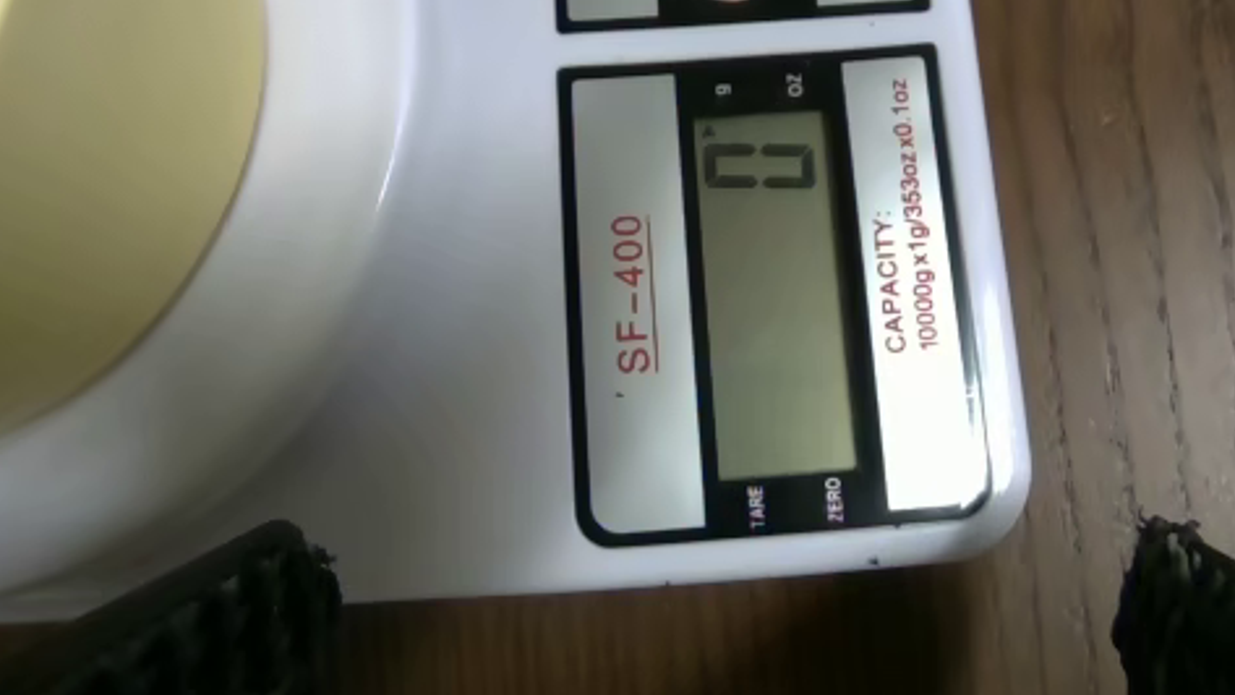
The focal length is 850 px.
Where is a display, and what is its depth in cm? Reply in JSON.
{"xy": [761, 152], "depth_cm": 12.5}
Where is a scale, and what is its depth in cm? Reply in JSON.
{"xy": [614, 226], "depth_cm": 12.2}
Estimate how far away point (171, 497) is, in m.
0.112
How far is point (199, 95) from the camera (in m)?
0.096
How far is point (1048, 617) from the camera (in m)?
0.125
